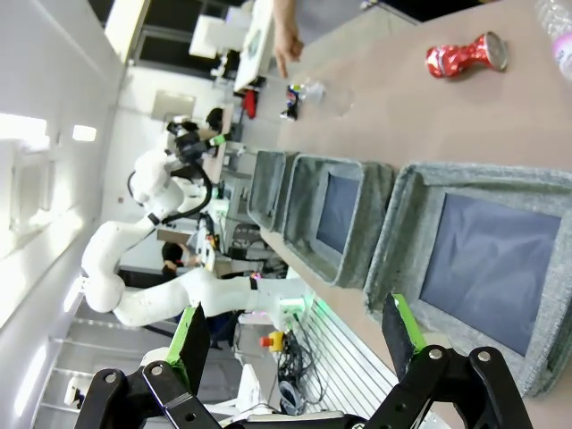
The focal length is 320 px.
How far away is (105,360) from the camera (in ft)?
10.416

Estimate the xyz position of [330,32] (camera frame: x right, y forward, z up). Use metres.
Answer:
(0.471, 2.934, 1.918)

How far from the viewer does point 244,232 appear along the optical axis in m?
2.447

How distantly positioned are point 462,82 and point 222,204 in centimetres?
216.9

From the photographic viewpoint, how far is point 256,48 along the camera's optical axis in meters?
1.803

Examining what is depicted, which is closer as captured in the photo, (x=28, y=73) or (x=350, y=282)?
(x=350, y=282)

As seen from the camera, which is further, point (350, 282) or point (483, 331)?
point (350, 282)

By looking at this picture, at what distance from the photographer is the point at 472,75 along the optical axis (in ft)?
1.278

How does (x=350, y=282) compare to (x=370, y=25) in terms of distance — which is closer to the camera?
(x=350, y=282)

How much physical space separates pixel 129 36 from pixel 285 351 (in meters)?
6.011

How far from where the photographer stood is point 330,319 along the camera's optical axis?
93.6 cm

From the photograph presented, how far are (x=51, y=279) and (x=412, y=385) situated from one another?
4128mm

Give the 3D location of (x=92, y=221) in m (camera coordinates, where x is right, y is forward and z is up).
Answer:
(-3.212, 4.854, -0.002)

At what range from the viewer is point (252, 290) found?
1.044 m

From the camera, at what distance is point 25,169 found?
7.296ft

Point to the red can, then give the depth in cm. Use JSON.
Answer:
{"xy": [465, 55], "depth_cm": 35.0}

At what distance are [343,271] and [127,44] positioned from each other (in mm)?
6151

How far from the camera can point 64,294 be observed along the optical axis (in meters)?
3.543
